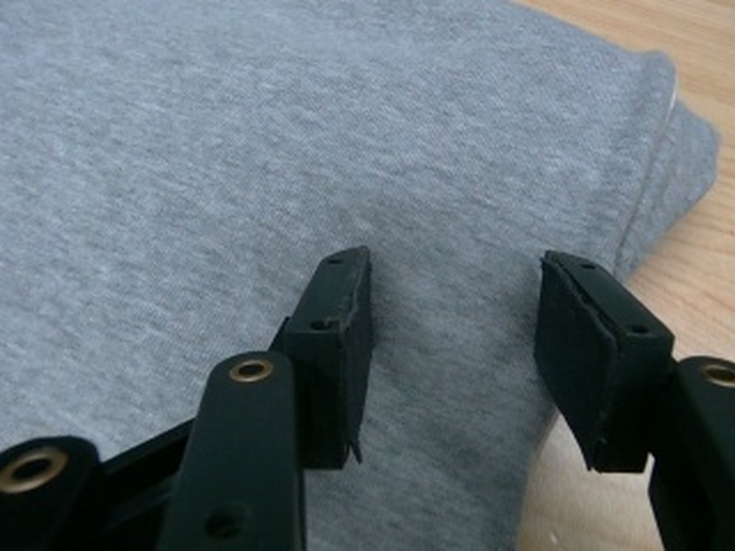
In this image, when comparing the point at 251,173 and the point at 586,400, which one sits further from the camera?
the point at 251,173

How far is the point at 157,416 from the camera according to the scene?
93mm

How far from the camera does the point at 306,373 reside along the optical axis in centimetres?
7.2

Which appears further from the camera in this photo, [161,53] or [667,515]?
[161,53]

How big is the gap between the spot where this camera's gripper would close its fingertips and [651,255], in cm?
6.5

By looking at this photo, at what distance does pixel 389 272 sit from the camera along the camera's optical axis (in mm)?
101

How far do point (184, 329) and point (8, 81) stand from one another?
0.08 m

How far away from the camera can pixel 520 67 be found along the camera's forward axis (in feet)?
0.41

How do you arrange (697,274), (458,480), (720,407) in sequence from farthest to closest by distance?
(697,274), (458,480), (720,407)

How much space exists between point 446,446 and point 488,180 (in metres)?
0.05

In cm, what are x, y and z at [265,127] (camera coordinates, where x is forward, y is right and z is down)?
(11.1, -2.2, -3.2)

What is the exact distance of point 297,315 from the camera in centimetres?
7.5

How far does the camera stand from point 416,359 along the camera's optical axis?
9.4 centimetres

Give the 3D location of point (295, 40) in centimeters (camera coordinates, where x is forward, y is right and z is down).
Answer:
(12.7, -1.8, -5.9)

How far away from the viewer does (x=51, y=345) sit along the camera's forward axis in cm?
9.9

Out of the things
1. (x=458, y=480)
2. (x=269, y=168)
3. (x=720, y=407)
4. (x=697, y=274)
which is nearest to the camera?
(x=720, y=407)

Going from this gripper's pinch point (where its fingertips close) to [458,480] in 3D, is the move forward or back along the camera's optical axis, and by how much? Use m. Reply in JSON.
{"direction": "back", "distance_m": 0.025}

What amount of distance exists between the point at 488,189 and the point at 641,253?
0.04m

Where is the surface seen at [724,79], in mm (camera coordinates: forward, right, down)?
(162, 124, -69)

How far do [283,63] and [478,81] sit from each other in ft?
0.15

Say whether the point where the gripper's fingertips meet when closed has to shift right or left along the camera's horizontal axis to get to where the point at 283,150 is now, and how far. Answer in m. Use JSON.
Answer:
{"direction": "left", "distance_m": 0.037}

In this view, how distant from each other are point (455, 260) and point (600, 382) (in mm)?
39

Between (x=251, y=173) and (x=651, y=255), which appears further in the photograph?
(x=651, y=255)

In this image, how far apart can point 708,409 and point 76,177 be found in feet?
0.40

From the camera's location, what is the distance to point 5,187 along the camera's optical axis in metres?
0.11

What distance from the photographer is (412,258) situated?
0.331 feet

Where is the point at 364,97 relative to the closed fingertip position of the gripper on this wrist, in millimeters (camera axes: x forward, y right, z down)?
(3, -20, -47)
